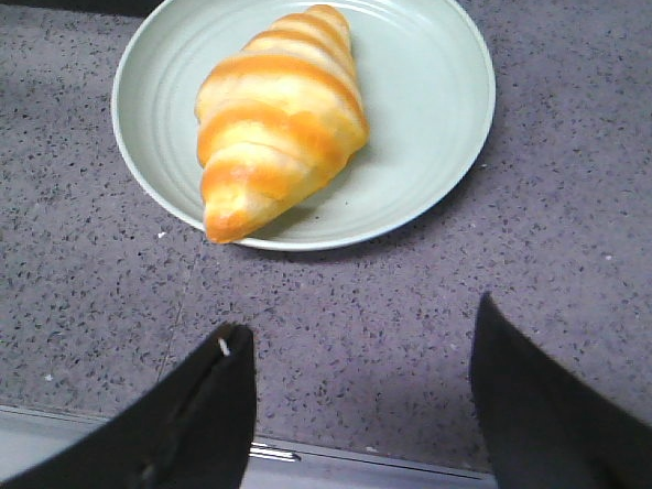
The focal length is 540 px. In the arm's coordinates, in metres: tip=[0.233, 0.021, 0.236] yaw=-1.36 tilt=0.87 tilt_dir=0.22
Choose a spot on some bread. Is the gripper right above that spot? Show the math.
Bread: pixel (282, 122)
Going straight down, the gripper lands at: (370, 439)
Gap right in the picture ~ -0.033 m
Gap up in the picture ~ 0.120 m
Picture right, in the arm's axes = (cos(yaw), sin(yaw)) = (cos(-1.36), sin(-1.36)) = (0.209, -0.978)
Picture up, in the arm's axes = (-sin(yaw), cos(yaw)) = (0.978, 0.209)
Move = gap right * picture right + gap up * picture up = -0.033 * (0.209, -0.978) + 0.120 * (0.978, 0.209) = (0.110, 0.057) m
Target = tip + move = (0.233, 0.021) + (0.110, 0.057) = (0.343, 0.078) m
Distance to move = sqrt(0.110**2 + 0.057**2) = 0.124 m
Lined up (within 0.02 m)? 0.124 >= 0.02, so no
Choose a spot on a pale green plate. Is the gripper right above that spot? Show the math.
Pale green plate: pixel (422, 56)
Going straight down, the gripper lands at: (370, 439)
Gap right in the picture ~ 0.038 m
Gap up in the picture ~ 0.206 m
Picture right, in the arm's axes = (cos(yaw), sin(yaw)) = (cos(-1.36), sin(-1.36)) = (0.209, -0.978)
Picture up, in the arm's axes = (-sin(yaw), cos(yaw)) = (0.978, 0.209)
Move = gap right * picture right + gap up * picture up = 0.038 * (0.209, -0.978) + 0.206 * (0.978, 0.209) = (0.209, 0.006) m
Target = tip + move = (0.233, 0.021) + (0.209, 0.006) = (0.442, 0.027) m
Distance to move = sqrt(0.209**2 + 0.006**2) = 0.209 m
Lined up (within 0.02 m)? 0.209 >= 0.02, so no
